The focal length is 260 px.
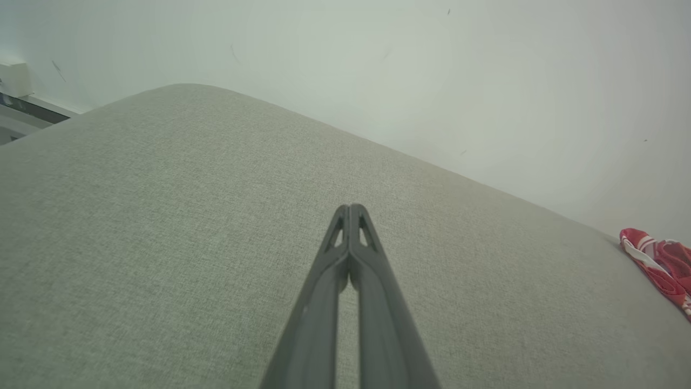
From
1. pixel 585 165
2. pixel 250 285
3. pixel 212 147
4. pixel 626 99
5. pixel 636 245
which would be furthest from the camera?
pixel 585 165

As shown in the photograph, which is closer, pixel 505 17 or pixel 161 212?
pixel 161 212

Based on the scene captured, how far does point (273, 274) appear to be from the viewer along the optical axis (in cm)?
20.1

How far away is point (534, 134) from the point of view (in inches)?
23.79

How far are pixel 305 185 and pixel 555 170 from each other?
67.9cm

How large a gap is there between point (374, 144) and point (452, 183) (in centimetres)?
14.3

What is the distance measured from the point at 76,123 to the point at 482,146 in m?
0.718

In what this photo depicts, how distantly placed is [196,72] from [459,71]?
1.911 feet

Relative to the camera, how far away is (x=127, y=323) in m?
0.147

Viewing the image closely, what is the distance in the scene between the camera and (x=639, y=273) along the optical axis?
1.402 ft

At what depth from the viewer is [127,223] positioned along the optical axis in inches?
7.55

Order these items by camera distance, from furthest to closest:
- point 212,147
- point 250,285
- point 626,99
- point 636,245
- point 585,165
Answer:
1. point 585,165
2. point 626,99
3. point 636,245
4. point 212,147
5. point 250,285

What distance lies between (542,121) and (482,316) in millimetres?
562

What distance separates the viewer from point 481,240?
1.039ft

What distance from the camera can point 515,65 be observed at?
1.744ft

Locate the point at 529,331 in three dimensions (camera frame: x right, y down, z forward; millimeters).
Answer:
(173, 118, 241)

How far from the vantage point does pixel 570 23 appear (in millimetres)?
482

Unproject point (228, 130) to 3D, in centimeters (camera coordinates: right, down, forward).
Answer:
(-14.8, -9.5, 32.8)

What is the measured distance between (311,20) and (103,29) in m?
0.472

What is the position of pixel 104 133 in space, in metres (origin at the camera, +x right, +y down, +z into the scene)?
(-0.248, -0.075, 0.259)

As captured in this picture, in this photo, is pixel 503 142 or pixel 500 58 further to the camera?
pixel 503 142

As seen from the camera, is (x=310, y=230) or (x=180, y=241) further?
(x=310, y=230)

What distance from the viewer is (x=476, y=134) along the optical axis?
617mm
